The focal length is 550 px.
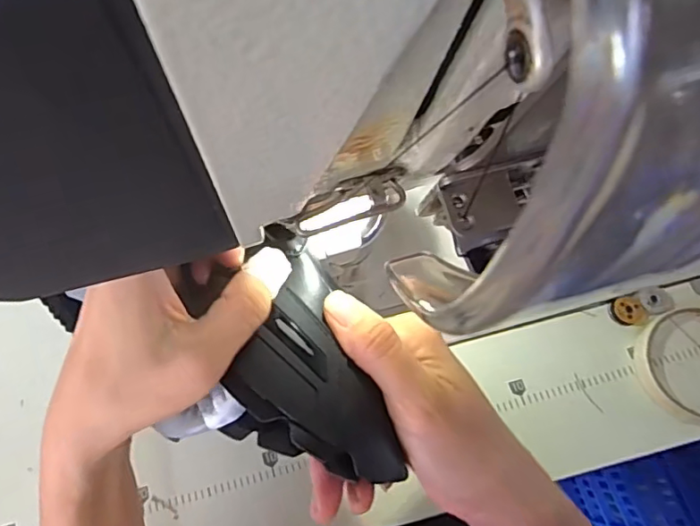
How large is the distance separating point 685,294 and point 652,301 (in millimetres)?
35

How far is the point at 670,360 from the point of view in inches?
18.25

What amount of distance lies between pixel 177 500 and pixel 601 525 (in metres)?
0.869

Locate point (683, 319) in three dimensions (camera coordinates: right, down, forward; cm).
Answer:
(25.9, 4.3, 47.1)

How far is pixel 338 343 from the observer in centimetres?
24.9

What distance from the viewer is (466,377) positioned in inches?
10.26

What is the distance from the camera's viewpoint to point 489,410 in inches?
10.32

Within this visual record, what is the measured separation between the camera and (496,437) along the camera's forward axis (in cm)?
25.2

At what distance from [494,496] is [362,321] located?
92 millimetres

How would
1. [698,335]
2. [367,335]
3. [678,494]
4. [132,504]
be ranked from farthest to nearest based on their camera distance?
[678,494] > [698,335] > [132,504] > [367,335]

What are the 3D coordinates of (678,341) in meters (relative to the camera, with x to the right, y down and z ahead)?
(0.253, 0.060, 0.467)

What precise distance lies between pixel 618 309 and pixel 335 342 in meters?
0.307

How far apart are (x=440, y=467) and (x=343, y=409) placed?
47mm

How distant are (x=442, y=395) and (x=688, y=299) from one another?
332mm

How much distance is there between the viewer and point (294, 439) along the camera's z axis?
22.4cm

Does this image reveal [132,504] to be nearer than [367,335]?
No

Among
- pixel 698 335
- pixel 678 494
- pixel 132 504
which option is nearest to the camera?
pixel 132 504

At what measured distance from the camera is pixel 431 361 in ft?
0.827

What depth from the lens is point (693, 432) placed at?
0.453 m

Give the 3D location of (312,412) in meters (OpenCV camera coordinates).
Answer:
(-0.018, 0.062, 0.231)

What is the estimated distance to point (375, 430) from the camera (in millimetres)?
241
